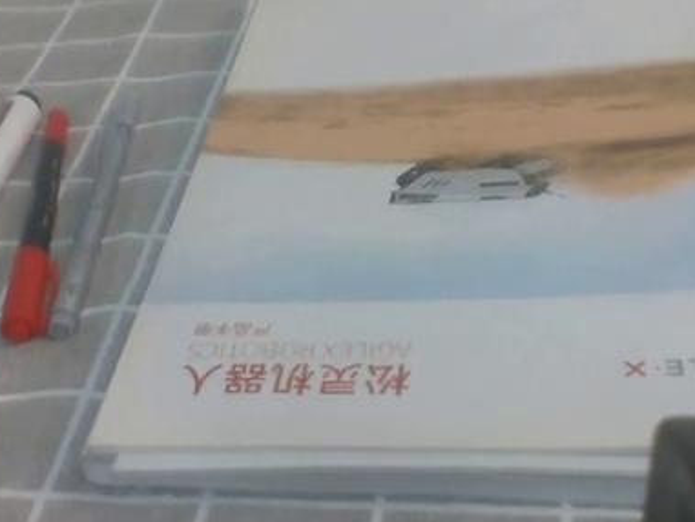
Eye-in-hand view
point-to-point distance pixel (x=99, y=53)–pixel (x=135, y=95) (meters) = 0.051
pixel (x=311, y=384)/pixel (x=135, y=95) farther from lens = pixel (x=135, y=95)
nearest pick (pixel (x=497, y=192), pixel (x=179, y=424)) = pixel (x=179, y=424)
pixel (x=358, y=73) depth from viewpoint (meters) = 0.429
